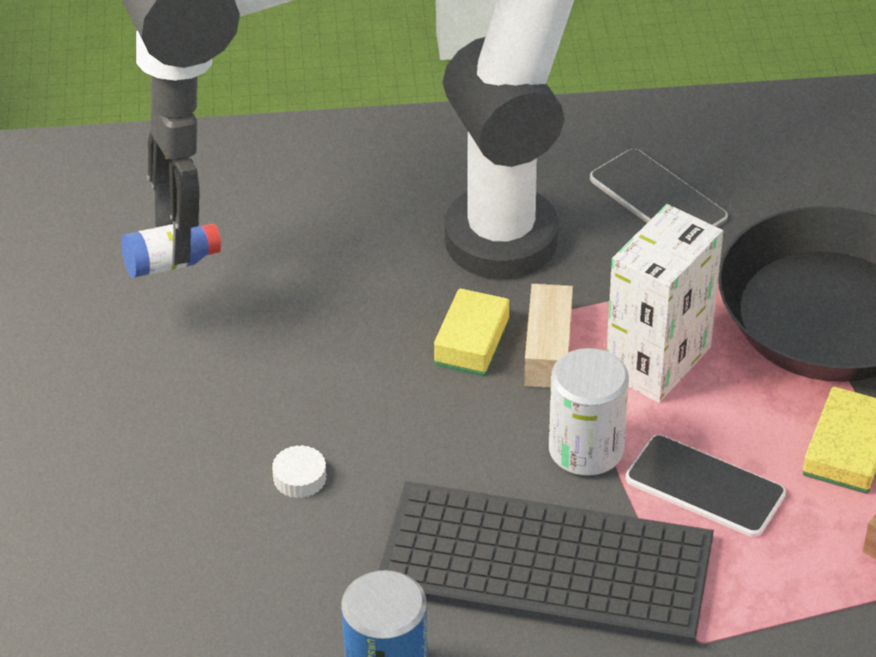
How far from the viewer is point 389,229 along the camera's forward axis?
2.43m

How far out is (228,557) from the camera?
6.916ft

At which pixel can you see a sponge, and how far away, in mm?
(471, 332), 2267 mm

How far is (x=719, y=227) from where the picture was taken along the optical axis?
7.954 ft

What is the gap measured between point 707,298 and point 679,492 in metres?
0.21

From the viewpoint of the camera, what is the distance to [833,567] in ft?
6.85

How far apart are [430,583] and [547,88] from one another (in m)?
0.53

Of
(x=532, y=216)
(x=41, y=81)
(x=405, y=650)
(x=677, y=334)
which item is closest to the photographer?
(x=405, y=650)

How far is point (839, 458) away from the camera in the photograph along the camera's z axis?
2144mm

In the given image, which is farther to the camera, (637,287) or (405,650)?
(637,287)

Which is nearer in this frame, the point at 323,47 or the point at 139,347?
the point at 139,347

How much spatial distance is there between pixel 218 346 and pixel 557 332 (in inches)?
13.91

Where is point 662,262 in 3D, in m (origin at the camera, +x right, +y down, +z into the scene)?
(0.217, -0.064, 2.144)

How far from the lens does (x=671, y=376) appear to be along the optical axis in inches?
88.00

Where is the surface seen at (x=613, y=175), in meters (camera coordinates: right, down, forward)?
(0.196, -0.170, 2.473)

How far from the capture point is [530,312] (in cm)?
227.4

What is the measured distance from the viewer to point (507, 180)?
2300 millimetres

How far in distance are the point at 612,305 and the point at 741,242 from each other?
224 mm
